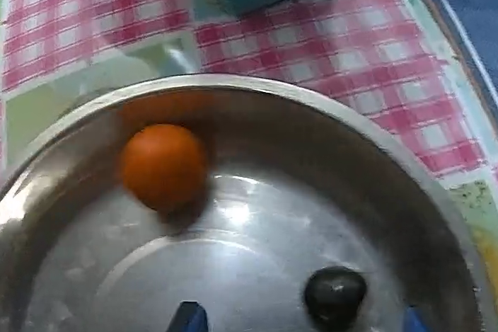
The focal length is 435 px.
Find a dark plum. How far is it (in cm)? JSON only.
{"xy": [335, 296], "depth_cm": 16.2}
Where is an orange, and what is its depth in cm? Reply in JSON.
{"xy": [163, 168], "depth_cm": 16.1}
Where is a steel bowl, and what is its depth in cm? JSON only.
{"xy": [446, 224], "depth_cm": 15.9}
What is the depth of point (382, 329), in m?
0.175
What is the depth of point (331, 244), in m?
0.186
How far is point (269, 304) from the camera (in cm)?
18.0
